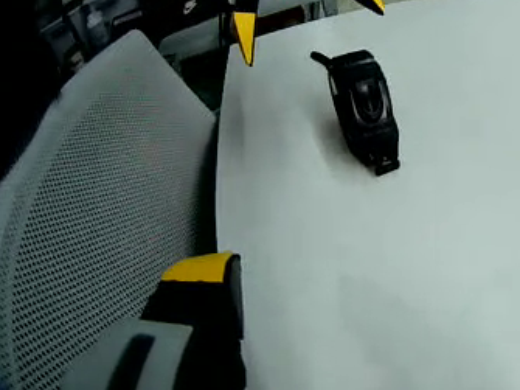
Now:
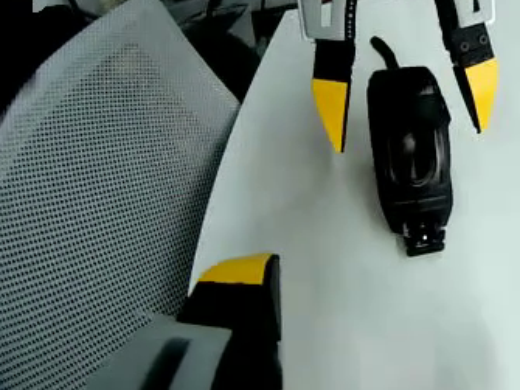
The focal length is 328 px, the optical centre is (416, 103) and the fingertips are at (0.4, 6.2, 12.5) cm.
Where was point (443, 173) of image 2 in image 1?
[388, 112]
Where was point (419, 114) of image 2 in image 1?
[366, 72]
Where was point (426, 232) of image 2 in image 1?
[385, 155]
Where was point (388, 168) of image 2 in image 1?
[353, 111]
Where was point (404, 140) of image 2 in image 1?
[359, 87]
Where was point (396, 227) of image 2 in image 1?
[364, 158]
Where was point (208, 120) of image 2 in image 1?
[196, 131]
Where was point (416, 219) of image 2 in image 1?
[377, 149]
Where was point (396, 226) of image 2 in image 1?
[364, 157]
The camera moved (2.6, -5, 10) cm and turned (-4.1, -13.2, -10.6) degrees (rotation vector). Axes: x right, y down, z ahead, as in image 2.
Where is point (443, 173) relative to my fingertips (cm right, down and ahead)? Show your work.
Same point in image 1: (388, 112)
Lens distortion: small
Without the rotation = (388, 112) rotated by (4.1, 13.2, 10.6) degrees = (465, 90)
Parallax in y = 90 - 173 = -83 px
Pixels from centre = 90 - 103 = -13 px
Depth = (focal length * move down - pixels from centre * move ahead) / parallax = (328 * (-5) - (-13) * 10) / (-83) = (-1640 - (-130)) / (-83) = -1510 / (-83) = 18.2 cm
Right of the camera = (x - centre x) * depth / focal length = (443 - 416) * 18.2 / 328 = 1.5 cm
Down from the camera = (y - centre y) * depth / focal length = (173 - 103) * 18.2 / 328 = 3.9 cm
From the fingertips = (right, down, depth) - fingertips = (1.5, 3.9, 18.2) - (0.4, 6.2, 12.5) = (1.1, -2.3, 5.7) cm
Between the fingers? no
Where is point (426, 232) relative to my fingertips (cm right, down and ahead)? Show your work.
Same point in image 1: (385, 155)
Lens distortion: small
Without the rotation = (385, 155) rotated by (4.1, 13.2, 10.6) degrees = (454, 132)
Parallax in y = 132 - 232 = -100 px
Pixels from centre = 132 - 103 = 29 px
Depth = (focal length * move down - pixels from centre * move ahead) / parallax = (328 * (-5) - 29 * 10) / (-100) = (-1640 - 290) / (-100) = -1930 / (-100) = 19.3 cm
Right of the camera ≈ 0.6 cm
Down from the camera ≈ 8.1 cm
From the fingertips = (right, down, depth) - fingertips = (0.6, 8.1, 19.3) - (0.4, 6.2, 12.5) = (0.2, 1.9, 6.8) cm
Between the fingers? no
